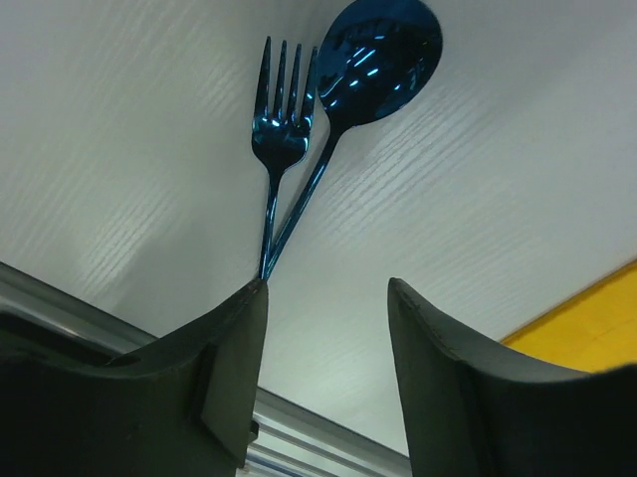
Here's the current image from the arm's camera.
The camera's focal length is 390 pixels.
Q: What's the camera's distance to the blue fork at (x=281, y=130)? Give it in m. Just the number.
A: 0.158
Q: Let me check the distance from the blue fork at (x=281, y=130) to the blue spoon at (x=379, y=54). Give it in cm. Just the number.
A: 5.1
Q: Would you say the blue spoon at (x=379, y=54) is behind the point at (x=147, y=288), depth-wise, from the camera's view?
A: No.
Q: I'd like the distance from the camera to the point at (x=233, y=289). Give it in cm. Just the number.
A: 21.8
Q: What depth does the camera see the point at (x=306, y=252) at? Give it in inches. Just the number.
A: 7.9
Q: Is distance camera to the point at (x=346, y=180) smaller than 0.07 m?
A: No.
